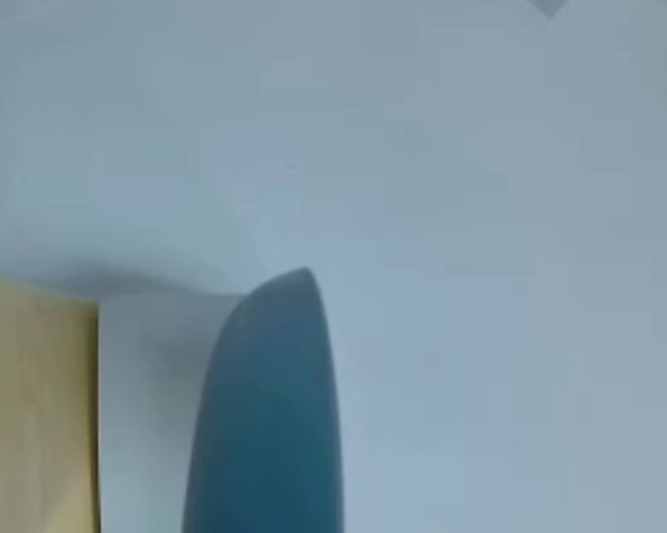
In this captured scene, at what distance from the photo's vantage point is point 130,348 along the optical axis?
39.4 centimetres

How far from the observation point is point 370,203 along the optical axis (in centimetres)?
80.2

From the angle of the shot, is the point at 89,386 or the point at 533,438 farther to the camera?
the point at 533,438

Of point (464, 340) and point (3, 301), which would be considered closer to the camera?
point (3, 301)

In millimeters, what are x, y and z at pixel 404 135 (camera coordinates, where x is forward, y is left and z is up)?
(841, -144, 261)

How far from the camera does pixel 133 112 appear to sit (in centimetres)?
77.7

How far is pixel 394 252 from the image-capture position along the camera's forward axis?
2.586 ft

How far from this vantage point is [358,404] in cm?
72.0

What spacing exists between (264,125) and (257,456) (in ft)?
2.640

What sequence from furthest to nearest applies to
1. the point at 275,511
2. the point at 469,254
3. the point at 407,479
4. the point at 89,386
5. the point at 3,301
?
the point at 469,254, the point at 407,479, the point at 89,386, the point at 3,301, the point at 275,511

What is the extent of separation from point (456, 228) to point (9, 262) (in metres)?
0.924

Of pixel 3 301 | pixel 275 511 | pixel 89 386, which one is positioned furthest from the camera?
pixel 89 386

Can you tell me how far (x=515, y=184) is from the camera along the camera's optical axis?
859 millimetres

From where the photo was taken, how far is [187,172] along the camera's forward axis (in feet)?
2.509

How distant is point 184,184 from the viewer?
759 millimetres

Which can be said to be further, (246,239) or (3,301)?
(246,239)

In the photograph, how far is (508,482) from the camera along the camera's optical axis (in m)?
0.738

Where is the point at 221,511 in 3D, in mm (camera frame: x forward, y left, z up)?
(70, 23, -52)

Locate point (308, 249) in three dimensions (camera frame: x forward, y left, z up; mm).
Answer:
(766, 45, 32)

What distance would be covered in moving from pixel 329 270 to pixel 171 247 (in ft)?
0.993

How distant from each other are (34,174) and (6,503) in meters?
0.765

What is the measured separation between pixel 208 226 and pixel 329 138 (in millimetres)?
292

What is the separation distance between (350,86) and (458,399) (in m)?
0.651
